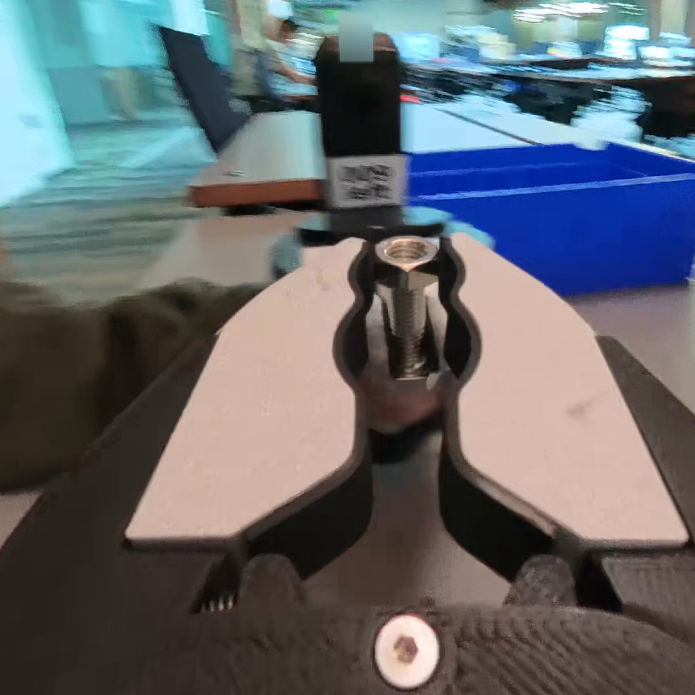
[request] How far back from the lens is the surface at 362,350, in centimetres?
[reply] About 10.9 centimetres.
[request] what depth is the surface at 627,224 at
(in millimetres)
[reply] Estimated at 420 millimetres.
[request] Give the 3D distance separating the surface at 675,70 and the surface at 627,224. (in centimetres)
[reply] roughly 329.4 centimetres
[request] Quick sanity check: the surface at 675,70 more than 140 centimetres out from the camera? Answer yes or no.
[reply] Yes.
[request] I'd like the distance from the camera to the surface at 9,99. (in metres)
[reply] 4.455 metres or so.
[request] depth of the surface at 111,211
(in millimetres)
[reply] I'd estimate 3884 millimetres.
